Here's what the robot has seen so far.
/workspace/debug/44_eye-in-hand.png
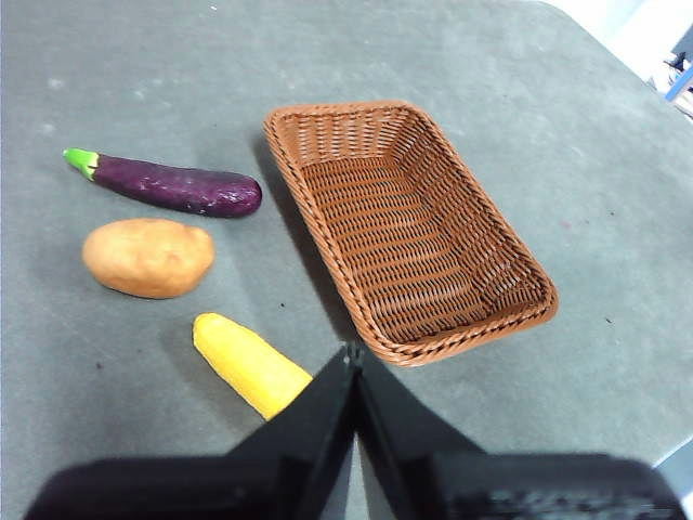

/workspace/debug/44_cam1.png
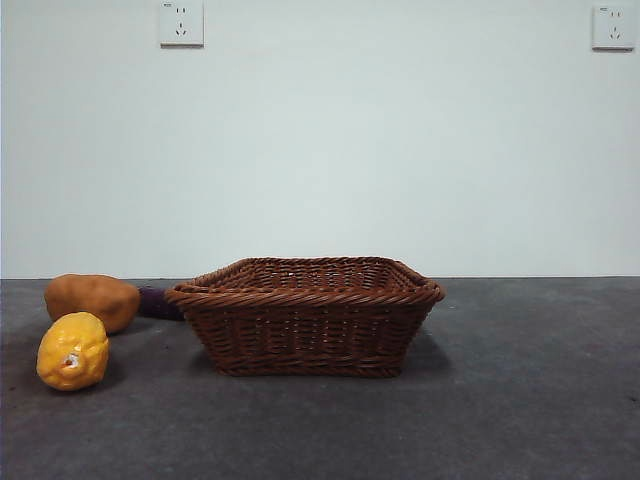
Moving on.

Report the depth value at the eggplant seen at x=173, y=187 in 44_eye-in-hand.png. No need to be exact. 17 inches.
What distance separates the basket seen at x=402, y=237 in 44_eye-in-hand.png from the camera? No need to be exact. 20 inches.
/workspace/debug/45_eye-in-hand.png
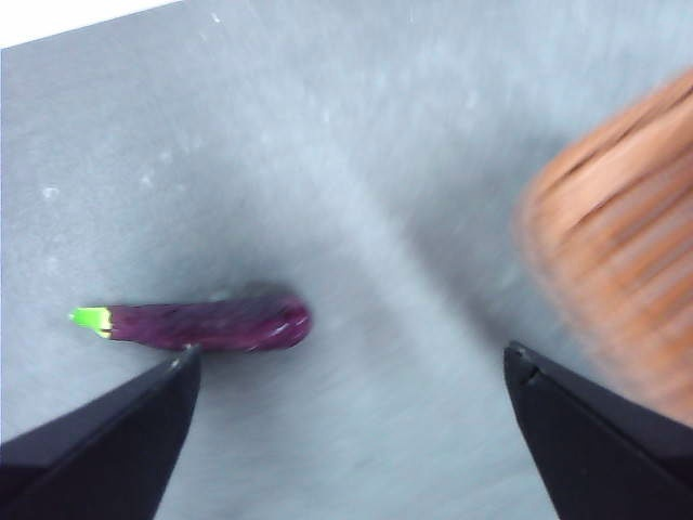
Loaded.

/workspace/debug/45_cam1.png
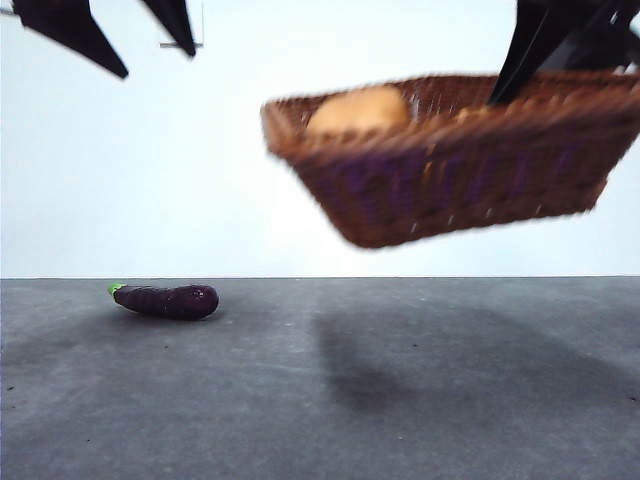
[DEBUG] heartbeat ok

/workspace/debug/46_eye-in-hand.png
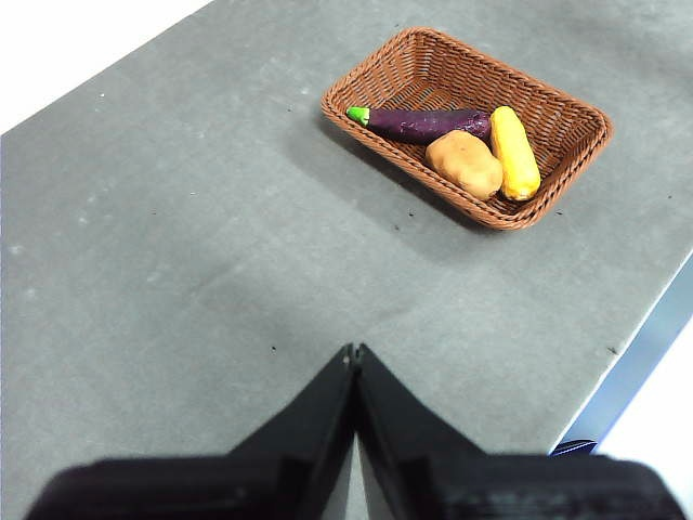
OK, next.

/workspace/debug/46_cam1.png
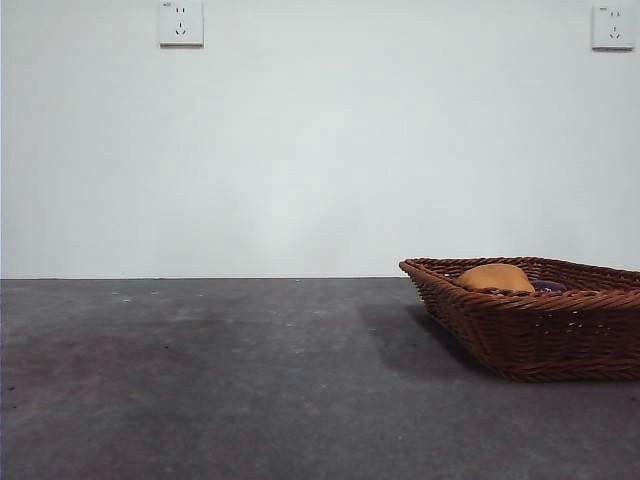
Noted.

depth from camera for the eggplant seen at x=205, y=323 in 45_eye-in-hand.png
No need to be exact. 14 inches.
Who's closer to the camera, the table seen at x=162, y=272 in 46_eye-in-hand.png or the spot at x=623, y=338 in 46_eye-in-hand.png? The spot at x=623, y=338 in 46_eye-in-hand.png.
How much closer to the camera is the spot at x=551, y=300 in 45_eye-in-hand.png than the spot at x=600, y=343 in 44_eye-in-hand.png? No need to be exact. 3 inches.
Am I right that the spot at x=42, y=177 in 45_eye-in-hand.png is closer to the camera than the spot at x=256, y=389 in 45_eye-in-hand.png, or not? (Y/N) N.
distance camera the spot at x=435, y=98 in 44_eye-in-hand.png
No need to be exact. 28 inches.
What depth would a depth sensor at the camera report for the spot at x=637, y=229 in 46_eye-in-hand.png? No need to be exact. 21 inches.
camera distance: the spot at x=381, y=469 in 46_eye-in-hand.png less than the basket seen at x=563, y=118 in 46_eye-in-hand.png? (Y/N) Y.
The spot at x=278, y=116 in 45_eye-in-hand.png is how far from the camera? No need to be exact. 19 inches.
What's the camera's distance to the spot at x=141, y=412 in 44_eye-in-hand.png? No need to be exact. 14 inches.
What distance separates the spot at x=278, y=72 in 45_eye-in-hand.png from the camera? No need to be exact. 21 inches.
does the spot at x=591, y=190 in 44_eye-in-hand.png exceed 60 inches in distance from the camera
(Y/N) N.
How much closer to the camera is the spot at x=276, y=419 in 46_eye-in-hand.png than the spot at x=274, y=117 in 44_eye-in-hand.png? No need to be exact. 15 inches.
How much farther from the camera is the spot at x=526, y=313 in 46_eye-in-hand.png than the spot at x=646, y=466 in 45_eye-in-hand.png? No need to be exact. 17 inches.
